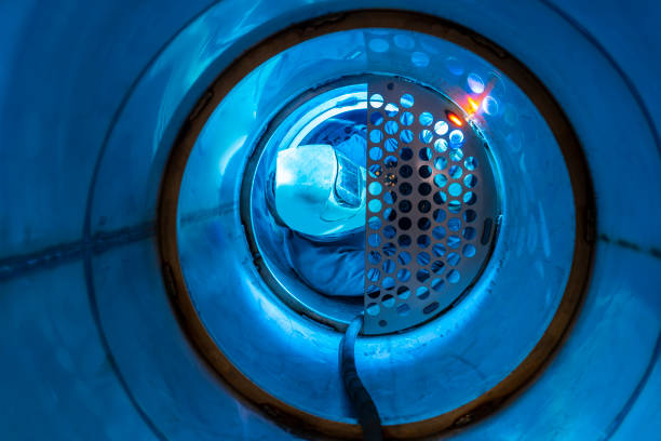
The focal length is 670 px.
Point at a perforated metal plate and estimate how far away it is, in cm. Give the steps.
Position in the image: (422, 205)
Endpoints: (420, 322), (425, 89)
Apparent size = sqrt((425 - 420)**2 + (322 - 89)**2) = 233 px
Real size ~ 66.0 cm
Distance from the camera = focal length * real size / apparent size = 670 * 66.0 / 233 = 189.8 cm
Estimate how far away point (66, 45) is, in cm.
119.3
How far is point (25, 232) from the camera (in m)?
1.182
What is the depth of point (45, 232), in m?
1.225
